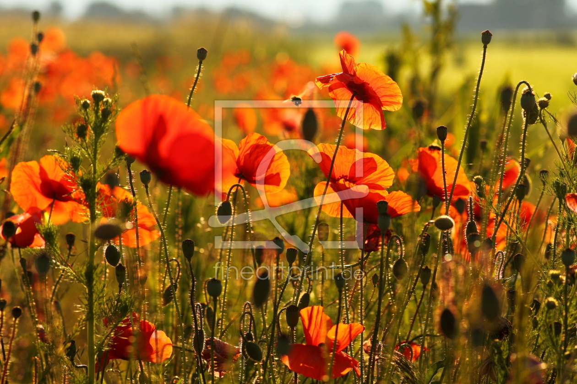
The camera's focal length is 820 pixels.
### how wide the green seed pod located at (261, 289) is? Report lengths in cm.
About 1.0 cm.

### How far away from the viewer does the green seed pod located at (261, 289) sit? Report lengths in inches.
Depth: 17.3 in.

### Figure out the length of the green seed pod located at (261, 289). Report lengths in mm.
21 mm end to end.

